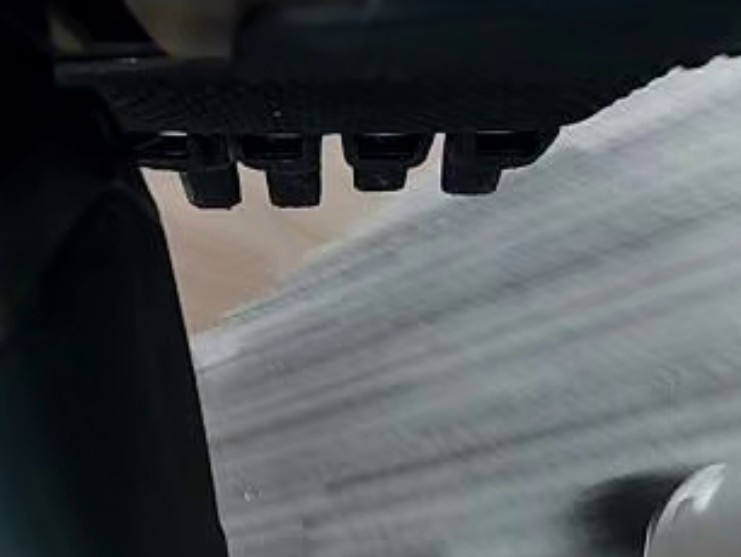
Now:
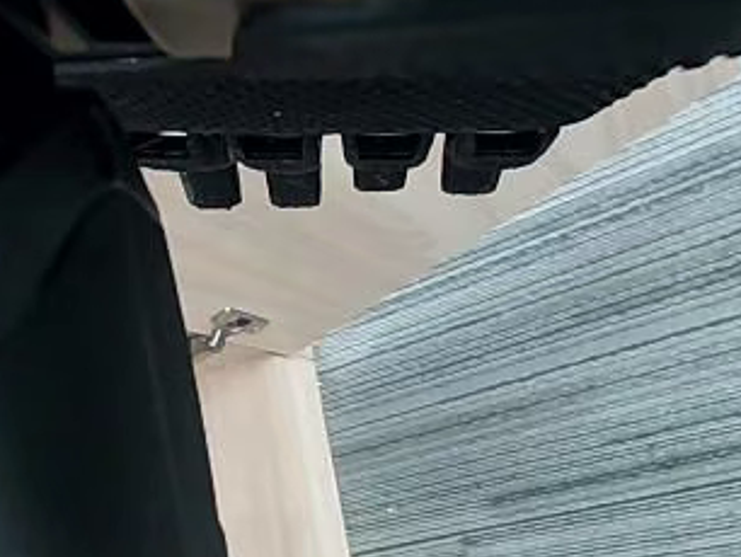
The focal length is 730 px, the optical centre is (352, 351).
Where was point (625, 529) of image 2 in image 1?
[430, 511]
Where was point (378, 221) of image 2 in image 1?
[206, 242]
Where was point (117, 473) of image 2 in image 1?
on the gripper
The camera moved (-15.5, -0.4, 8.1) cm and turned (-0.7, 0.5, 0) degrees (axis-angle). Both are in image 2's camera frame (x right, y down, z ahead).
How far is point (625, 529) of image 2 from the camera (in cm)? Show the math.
In image 1: (430, 511)
Lens distortion: small
With the camera's turn undone = (430, 511) rotated by (0.7, -0.5, 0) degrees = (423, 502)
Parallax in x = 423 - 625 = -202 px
Pixels from centre = 423 - 352 = 71 px
Depth = (focal length * move right - pixels from centre * move ahead) / parallax = (730 * (-15.5) - 71 * 8.1) / (-202) = (-11315 - 575.1) / (-202) = -11890.1 / (-202) = 58.9 cm
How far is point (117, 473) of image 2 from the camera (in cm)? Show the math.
In image 1: it moves with the camera, so can't triangulate
Depth by eye: about 6.2 cm
